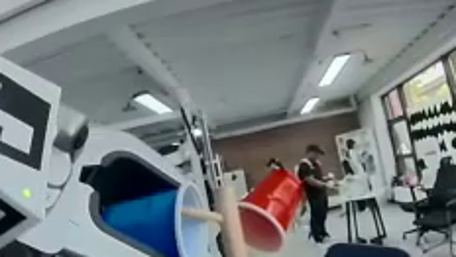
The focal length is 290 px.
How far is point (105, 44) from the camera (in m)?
2.688
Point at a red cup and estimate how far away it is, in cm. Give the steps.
Pixel: (266, 212)
Edge pixels: (246, 197), (294, 221)
Apparent size = sqrt((294 - 246)**2 + (221 - 197)**2) = 54 px
Physical size ~ 5.5 cm
Depth = focal length * physical size / apparent size = 290 * 5.5 / 54 = 29.5 cm
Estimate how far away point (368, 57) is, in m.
3.817
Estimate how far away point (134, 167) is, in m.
0.234
